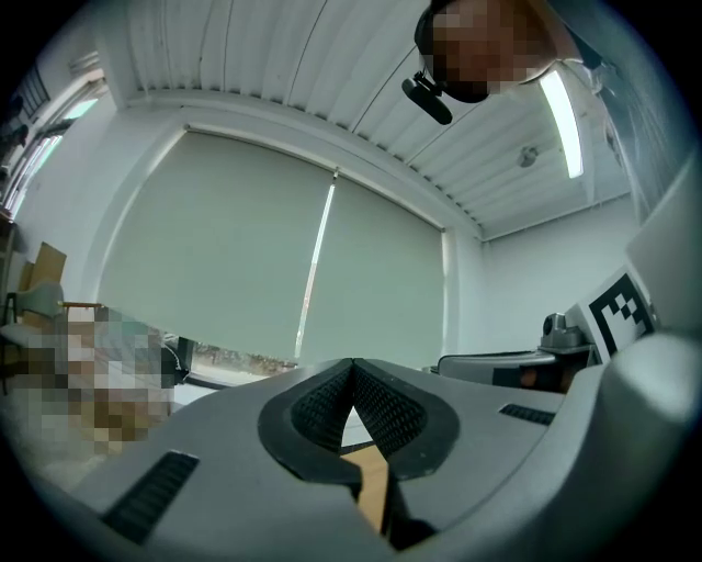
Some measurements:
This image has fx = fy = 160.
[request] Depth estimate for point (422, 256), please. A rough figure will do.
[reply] 7 ft
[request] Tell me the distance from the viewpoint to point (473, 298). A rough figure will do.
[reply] 7 ft
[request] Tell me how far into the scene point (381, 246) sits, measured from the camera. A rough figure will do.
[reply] 6 ft
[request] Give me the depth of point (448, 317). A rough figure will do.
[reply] 7 ft
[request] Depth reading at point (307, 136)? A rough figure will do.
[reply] 5 ft
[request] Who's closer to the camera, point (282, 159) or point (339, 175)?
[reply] point (282, 159)
